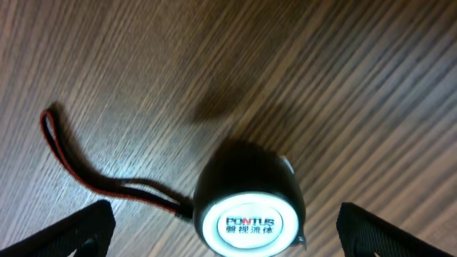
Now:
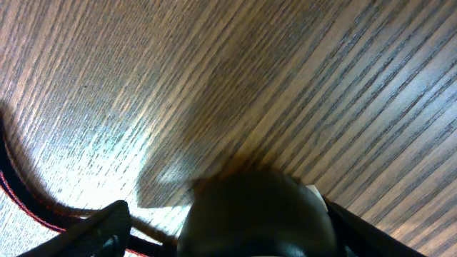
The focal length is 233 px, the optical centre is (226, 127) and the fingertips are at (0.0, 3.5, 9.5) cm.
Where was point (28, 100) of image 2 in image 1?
[79, 104]
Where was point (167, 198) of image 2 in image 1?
[181, 170]
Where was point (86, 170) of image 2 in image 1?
[121, 153]
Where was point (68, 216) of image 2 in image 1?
[109, 184]
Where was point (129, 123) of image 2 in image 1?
[153, 118]
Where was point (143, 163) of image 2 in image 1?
[163, 146]
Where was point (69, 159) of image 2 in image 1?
[108, 146]
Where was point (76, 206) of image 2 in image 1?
[115, 177]
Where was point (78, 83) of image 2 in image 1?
[116, 90]
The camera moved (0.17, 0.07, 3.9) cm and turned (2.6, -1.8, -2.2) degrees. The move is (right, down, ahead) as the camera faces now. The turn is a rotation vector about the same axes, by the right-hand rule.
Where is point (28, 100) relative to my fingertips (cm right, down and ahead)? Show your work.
Same point in image 1: (79, 104)
Lens distortion: small
With the camera's turn undone = (79, 104) rotated by (-2.6, 1.8, 2.2) degrees = (90, 110)
Parallax in x = 90 - 28 = 62 px
Pixels from centre = 90 - 226 = -136 px
Depth = (focal length * move right - pixels from centre * move ahead) / parallax = (233 * 0.17 - (-136) * 3.9) / 62 = (39.61 - (-530.4)) / 62 = 570.01 / 62 = 9.2 cm
Right of the camera = (x - centre x) * depth / focal length = (28 - 226) * 9.2 / 233 = -7.8 cm
Down from the camera = (y - centre y) * depth / focal length = (100 - 127) * 9.2 / 233 = -1.1 cm
From the fingertips = (right, down, depth) - fingertips = (-7.8, -1.1, 9.2) - (0.0, 3.5, 9.5) = (-7.8, -4.6, -0.3) cm
Between the fingers? no
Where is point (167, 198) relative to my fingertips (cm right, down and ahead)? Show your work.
Same point in image 1: (181, 170)
Lens distortion: small
With the camera's turn undone = (181, 170) rotated by (-2.6, 1.8, 2.2) degrees = (186, 179)
Parallax in x = 186 - 167 = 19 px
Pixels from centre = 186 - 226 = -40 px
Depth = (focal length * move right - pixels from centre * move ahead) / parallax = (233 * 0.17 - (-40) * 3.9) / 19 = (39.61 - (-156)) / 19 = 195.61 / 19 = 10.3 cm
Right of the camera = (x - centre x) * depth / focal length = (167 - 226) * 10.3 / 233 = -2.6 cm
Down from the camera = (y - centre y) * depth / focal length = (198 - 127) * 10.3 / 233 = 3.1 cm
From the fingertips = (right, down, depth) - fingertips = (-2.6, 3.1, 10.3) - (0.0, 3.5, 9.5) = (-2.6, -0.4, 0.8) cm
Between the fingers? maybe
